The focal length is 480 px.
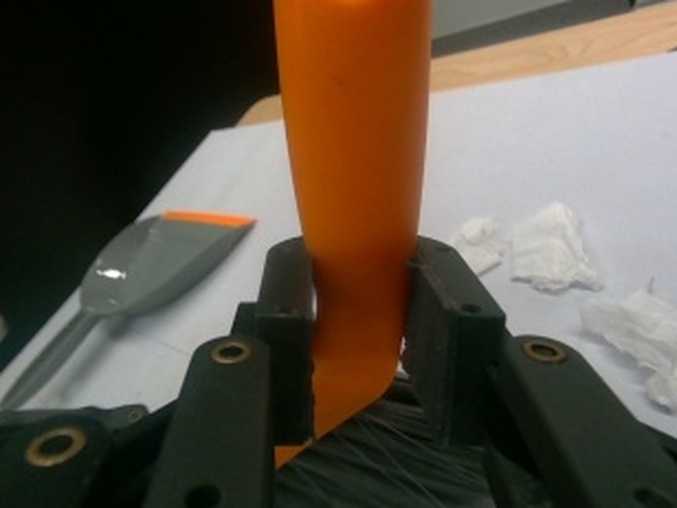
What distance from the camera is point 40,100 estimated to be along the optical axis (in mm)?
621

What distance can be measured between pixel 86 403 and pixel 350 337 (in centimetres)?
38.4

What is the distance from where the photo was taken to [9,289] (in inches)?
23.67

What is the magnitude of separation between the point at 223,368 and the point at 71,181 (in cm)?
70.1

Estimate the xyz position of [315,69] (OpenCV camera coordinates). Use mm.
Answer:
(-4, -30, 76)

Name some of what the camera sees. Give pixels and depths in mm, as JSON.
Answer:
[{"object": "bristles", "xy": [368, 458], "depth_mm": 230}, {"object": "orange shaft", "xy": [357, 152], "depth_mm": 82}, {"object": "dustpan", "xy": [152, 260], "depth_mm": 507}]

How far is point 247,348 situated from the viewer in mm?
71

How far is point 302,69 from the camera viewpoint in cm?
7.7

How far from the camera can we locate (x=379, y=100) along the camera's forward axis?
7.8cm

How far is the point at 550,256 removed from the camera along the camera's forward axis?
10.15 inches

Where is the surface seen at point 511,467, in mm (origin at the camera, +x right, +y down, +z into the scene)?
(25, 31, 71)

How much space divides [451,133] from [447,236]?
111 mm

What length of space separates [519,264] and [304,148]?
210 millimetres

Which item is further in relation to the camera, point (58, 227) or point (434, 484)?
point (58, 227)

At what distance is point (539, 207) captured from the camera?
0.942ft

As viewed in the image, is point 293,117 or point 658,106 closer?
point 293,117

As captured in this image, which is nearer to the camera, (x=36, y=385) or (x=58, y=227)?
(x=36, y=385)

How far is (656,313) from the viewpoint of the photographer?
7.70 inches
